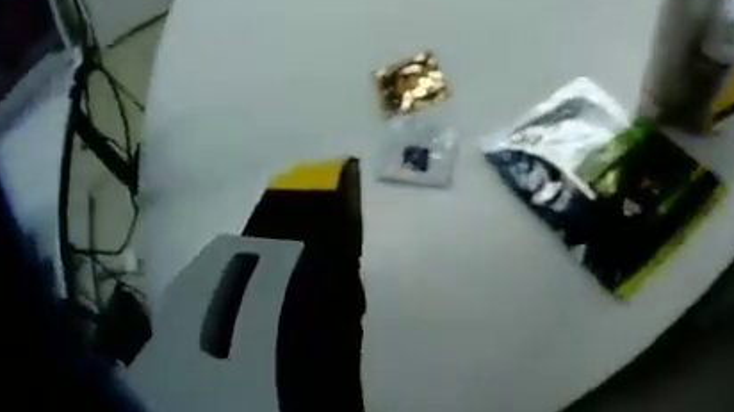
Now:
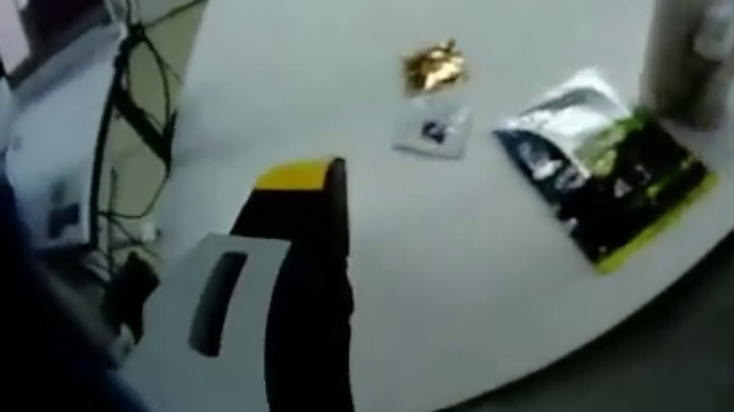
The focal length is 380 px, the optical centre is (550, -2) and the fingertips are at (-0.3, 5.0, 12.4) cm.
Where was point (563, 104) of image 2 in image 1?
[558, 117]
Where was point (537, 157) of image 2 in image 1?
[534, 179]
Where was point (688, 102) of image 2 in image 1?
[692, 108]
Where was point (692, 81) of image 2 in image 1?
[696, 85]
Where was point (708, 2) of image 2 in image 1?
[716, 4]
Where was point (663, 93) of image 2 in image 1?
[666, 100]
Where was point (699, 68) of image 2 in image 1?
[705, 72]
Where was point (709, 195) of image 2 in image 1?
[721, 207]
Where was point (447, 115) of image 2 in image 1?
[429, 137]
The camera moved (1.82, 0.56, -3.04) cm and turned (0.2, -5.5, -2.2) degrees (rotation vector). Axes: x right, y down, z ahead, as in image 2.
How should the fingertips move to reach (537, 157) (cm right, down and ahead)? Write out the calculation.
Same point in image 1: (534, 179)
Lens distortion: significant, but it mostly cancels in the depth
Without the rotation = (534, 179) rotated by (-0.2, 5.5, 2.2) degrees = (564, 181)
Parallax in x = 564 − 537 = 27 px
Pixels from centre = 564 − 550 = 14 px
Depth = (focal length × move right − pixels from centre × move ahead) / parallax = (380 × 1.82 − 14 × (-3.04)) / 27 = (691.6 − (-42.56)) / 27 = 734.16 / 27 = 27.2 cm
Right of the camera ≈ -1.0 cm
Down from the camera ≈ 12.1 cm
From the fingertips = (right, down, depth) − fingertips = (-1.0, 12.1, 27.2) − (-0.3, 5.0, 12.4) = (-0.7, 7.1, 14.8) cm
Is that point where the fingertips would close? no
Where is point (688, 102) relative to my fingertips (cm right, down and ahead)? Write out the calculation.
Same point in image 1: (692, 108)
Lens distortion: significant, but it mostly cancels in the depth
Without the rotation = (692, 108) rotated by (-0.2, 5.5, 2.2) degrees = (731, 120)
Parallax in x = 731 − 688 = 43 px
Pixels from centre = 731 − 550 = 181 px
Depth = (focal length × move right − pixels from centre × move ahead) / parallax = (380 × 1.82 − 181 × (-3.04)) / 43 = (691.6 − (-550.24)) / 43 = 1241.84 / 43 = 28.9 cm
Right of the camera ≈ 11.3 cm
Down from the camera ≈ 8.5 cm
From the fingertips = (right, down, depth) − fingertips = (11.3, 8.5, 28.9) − (-0.3, 5.0, 12.4) = (11.6, 3.5, 16.5) cm
Is that point where the fingertips would close? no
